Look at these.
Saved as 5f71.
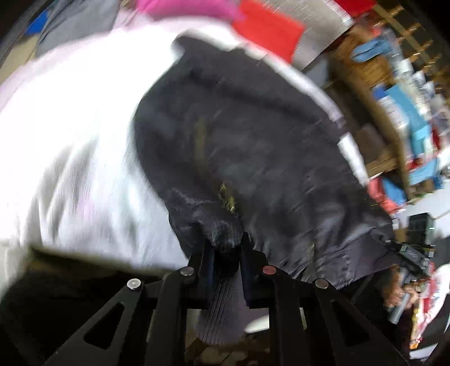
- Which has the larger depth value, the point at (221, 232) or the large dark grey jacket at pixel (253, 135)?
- The large dark grey jacket at pixel (253, 135)
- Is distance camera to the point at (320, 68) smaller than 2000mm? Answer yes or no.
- Yes
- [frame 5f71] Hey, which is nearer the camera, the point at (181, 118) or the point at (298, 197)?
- The point at (181, 118)
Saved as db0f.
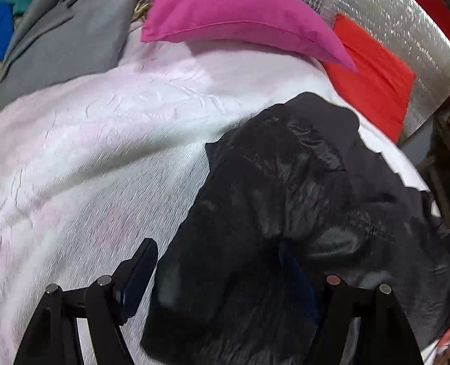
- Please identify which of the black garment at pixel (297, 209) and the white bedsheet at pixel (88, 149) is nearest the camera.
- The black garment
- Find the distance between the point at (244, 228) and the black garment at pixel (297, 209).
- 37mm
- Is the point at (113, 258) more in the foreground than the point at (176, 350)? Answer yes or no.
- No
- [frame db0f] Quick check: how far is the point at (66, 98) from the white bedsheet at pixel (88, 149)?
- 128mm
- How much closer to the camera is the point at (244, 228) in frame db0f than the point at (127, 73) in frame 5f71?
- 72mm
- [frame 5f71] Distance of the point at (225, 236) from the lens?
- 94mm
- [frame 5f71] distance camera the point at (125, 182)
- 143mm
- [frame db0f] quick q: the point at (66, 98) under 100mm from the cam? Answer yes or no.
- No
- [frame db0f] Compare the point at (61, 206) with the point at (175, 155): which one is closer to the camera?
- The point at (61, 206)
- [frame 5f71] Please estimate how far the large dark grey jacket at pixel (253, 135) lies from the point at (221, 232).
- 153mm
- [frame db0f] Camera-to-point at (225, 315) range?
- 87mm
